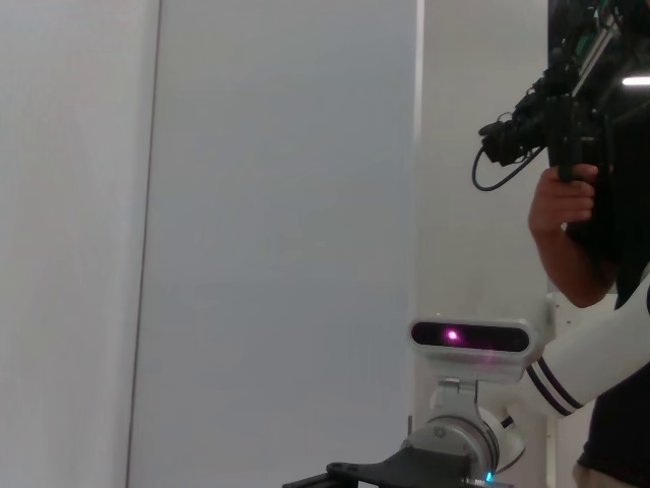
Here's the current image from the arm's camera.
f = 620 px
Looking through the camera, the spot at pixel 312,255 is about 821 mm away.
In this image, the depth of the spot at pixel 44,298 is roughly 670 mm.
Measured from the camera, the farther of the spot at pixel 434,177 and the spot at pixel 193,259 is the spot at pixel 434,177.
Along the camera's viewing axis, the spot at pixel 358,232 is 811 mm out.
Judging by eye, the spot at pixel 374,360 is 793 mm from the camera.
